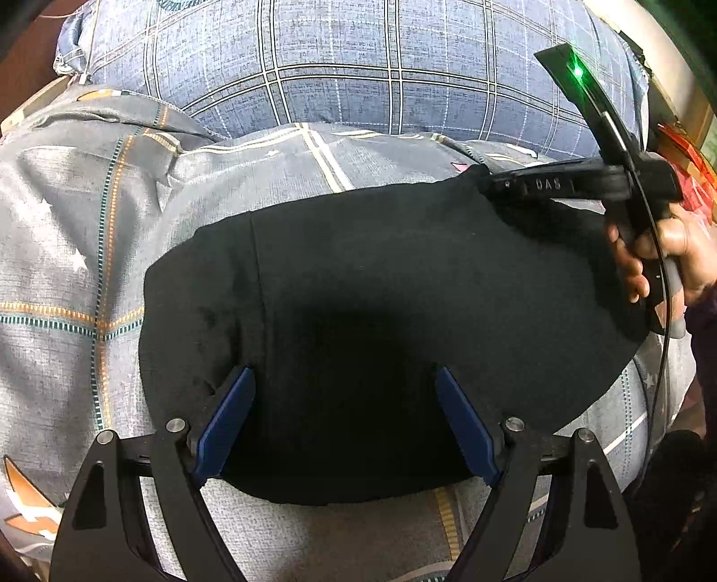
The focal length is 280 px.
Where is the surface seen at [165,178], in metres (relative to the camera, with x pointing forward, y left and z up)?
(0.224, 0.186, 0.120)

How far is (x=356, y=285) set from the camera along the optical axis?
0.13m

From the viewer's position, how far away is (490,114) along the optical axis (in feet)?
1.02

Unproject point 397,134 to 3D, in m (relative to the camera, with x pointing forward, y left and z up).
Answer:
(0.337, -0.073, 0.224)

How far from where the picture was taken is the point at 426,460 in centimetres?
10.0

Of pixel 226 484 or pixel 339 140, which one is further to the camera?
pixel 339 140

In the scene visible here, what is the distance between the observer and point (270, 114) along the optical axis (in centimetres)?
28.5

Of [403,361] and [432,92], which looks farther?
[432,92]

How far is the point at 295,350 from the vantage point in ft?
0.39

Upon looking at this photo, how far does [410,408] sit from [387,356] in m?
0.03

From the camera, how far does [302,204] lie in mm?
158

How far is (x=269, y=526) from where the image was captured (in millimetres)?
98

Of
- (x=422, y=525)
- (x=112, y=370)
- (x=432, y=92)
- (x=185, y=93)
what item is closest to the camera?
(x=422, y=525)

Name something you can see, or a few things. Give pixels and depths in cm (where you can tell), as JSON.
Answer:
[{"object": "black pants", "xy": [381, 322], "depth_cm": 12.6}, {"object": "bedsheet", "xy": [80, 251]}]

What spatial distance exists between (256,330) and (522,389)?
0.428ft

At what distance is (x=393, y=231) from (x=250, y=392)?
11.1 centimetres

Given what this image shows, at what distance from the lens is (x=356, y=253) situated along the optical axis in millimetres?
142

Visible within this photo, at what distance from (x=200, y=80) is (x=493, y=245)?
35.7 centimetres
